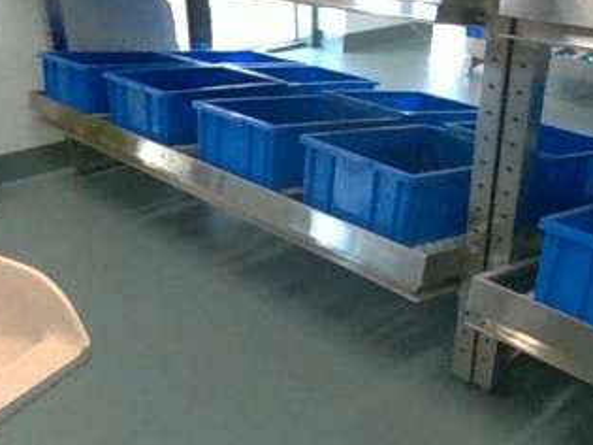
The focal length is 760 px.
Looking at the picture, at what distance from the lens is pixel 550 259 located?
4.436ft

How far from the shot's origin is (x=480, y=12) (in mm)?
1436

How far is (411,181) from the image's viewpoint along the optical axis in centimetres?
159.5

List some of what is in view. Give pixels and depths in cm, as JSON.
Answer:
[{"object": "perforated upright post", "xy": [501, 104], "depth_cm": 148.0}]

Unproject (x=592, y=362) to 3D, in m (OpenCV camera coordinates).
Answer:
(0.525, 0.249, 1.308)

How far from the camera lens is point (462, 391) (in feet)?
5.84

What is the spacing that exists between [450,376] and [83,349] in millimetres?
1628

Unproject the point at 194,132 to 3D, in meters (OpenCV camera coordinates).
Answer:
(-0.311, -0.268, 2.365)

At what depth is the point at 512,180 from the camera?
151.0 cm

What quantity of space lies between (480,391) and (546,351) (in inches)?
17.12

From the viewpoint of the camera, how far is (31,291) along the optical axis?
31.2 cm

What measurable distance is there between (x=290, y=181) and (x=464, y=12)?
71.3 centimetres

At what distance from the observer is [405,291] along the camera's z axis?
1617mm

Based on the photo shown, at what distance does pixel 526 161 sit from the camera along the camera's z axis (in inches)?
58.81
